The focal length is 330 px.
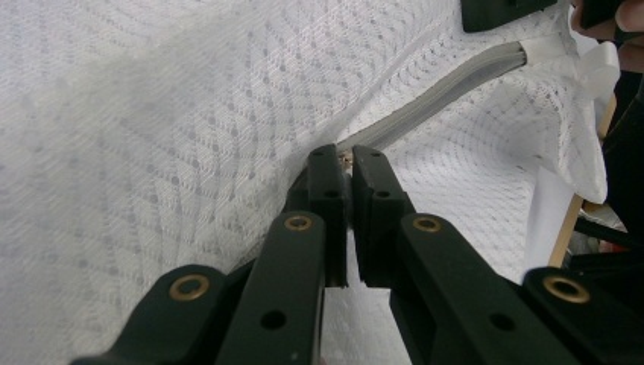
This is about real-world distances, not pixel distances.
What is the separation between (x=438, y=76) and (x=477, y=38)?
4.0cm

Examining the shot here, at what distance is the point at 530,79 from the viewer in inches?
5.84

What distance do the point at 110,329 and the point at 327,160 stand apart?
0.241 feet

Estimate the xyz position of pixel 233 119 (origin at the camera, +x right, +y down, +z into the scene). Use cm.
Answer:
(-3.1, -2.2, 11.5)

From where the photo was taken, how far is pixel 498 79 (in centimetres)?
15.3

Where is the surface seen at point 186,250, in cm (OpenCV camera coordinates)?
(-4.0, 2.0, 9.6)

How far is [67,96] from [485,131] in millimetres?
170

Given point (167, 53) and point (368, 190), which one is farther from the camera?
point (167, 53)

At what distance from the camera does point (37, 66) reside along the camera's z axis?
0.092 metres

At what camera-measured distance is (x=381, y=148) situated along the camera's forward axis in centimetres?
13.9

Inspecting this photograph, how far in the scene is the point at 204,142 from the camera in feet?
0.354

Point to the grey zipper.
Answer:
[439,95]

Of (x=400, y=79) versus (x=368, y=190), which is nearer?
(x=368, y=190)

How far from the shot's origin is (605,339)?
0.049 m

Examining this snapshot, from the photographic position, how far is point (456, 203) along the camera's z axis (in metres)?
0.156

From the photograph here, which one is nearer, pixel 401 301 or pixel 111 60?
pixel 401 301

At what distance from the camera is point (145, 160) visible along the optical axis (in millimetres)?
98
